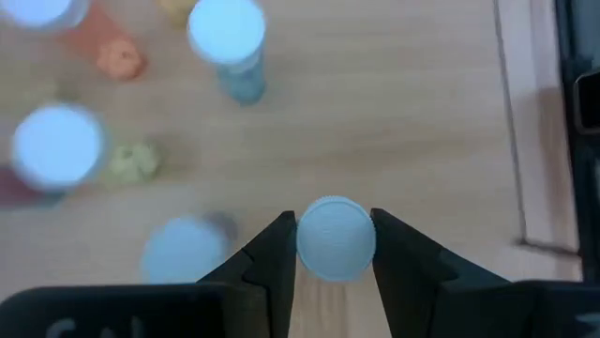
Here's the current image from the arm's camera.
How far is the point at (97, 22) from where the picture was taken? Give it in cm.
I'd estimate 12.6 centimeters.
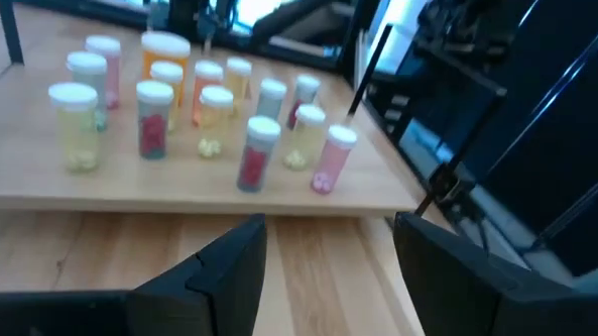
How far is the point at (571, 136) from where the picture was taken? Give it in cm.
I'd estimate 167.3 centimeters.
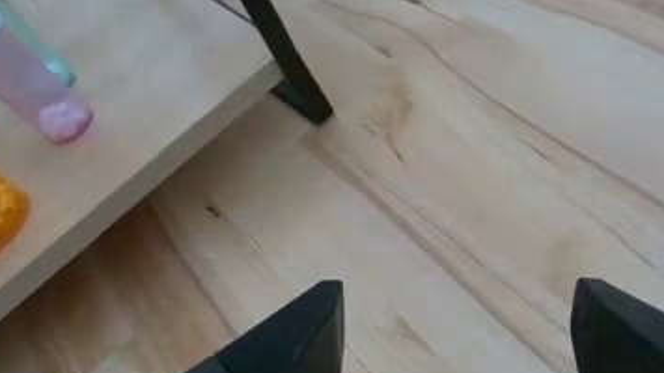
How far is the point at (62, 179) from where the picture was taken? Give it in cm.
I'd estimate 28.2 centimeters.
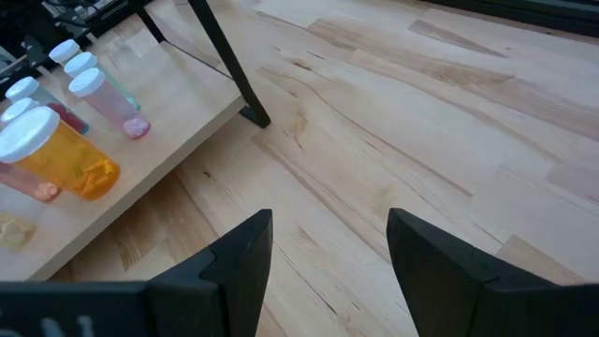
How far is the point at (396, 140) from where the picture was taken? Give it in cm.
I'd estimate 24.3 centimeters.
